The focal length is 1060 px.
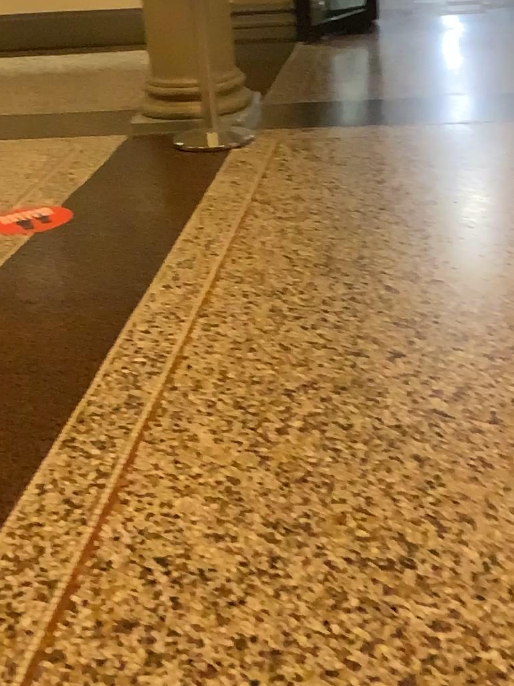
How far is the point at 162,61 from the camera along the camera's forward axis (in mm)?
4668

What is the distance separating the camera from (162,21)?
4.53 m

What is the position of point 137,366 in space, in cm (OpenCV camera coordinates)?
(-29, 6, 261)

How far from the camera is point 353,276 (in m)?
3.02

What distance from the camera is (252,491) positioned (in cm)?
209

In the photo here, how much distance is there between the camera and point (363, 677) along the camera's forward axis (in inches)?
64.4

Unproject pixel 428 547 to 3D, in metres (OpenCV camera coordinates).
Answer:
(0.30, 0.35, 1.90)

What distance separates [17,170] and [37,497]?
2.42 metres

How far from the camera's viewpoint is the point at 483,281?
292cm

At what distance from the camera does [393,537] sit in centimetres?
193

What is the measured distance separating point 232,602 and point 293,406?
0.65m

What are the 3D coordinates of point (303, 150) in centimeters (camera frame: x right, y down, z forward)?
(18, -76, 419)

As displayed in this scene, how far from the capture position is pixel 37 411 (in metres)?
2.45

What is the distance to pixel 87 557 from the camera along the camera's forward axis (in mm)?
1948
